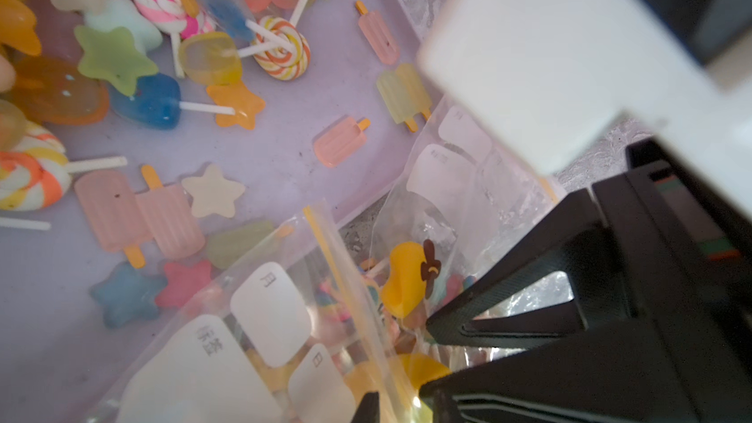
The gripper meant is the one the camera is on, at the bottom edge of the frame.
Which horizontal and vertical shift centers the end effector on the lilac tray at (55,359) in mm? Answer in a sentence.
Lining the jaws up with the lilac tray requires a translation of 119 mm left and 7 mm up.

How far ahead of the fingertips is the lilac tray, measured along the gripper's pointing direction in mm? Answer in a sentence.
The forward distance from the fingertips along the gripper's pointing direction to the lilac tray is 11 mm.

